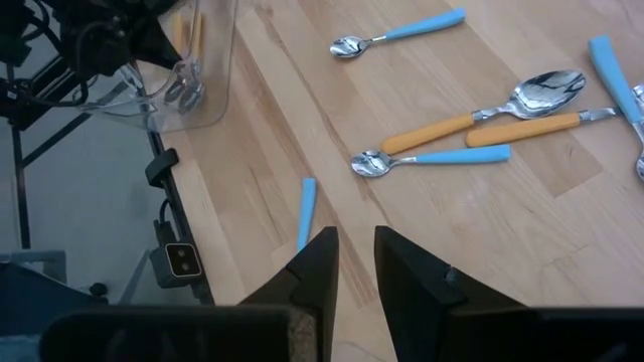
**After a horizontal flip of this photo, the light-blue plastic handle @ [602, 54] would be on which side of the gripper: left or right?**
Left.

**Were the photo reflected across its horizontal midline, where would the light-blue plastic handle end up, left or right?**
Right.

